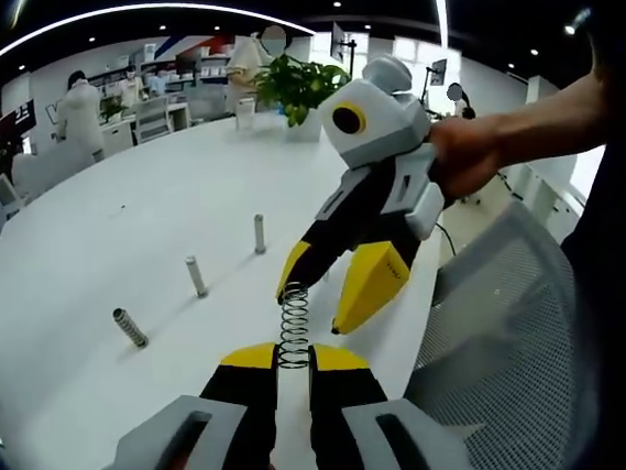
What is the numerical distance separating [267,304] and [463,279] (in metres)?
0.273

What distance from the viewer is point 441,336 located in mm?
276

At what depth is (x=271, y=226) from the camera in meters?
0.374

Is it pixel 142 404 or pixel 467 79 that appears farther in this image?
pixel 467 79

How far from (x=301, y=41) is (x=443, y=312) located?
262.04 inches

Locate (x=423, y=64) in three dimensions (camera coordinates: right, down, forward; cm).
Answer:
(259.4, -388.3, 381.5)

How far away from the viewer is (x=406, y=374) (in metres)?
0.194

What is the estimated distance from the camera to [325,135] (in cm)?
91.6

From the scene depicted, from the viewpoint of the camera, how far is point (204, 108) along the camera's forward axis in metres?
2.202

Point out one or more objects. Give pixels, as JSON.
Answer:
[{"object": "thin coiled metal spring", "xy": [295, 314]}]

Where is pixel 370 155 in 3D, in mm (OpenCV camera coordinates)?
(46, -62, 172)

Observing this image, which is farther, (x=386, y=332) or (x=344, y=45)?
(x=344, y=45)

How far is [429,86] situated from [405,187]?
305.5 centimetres

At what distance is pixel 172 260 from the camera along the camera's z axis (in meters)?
0.287

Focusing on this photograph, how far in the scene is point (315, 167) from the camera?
1.958ft

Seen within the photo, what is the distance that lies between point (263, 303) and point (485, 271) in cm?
29.5

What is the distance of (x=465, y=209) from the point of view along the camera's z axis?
230.1 cm

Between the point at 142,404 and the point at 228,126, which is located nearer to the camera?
the point at 142,404
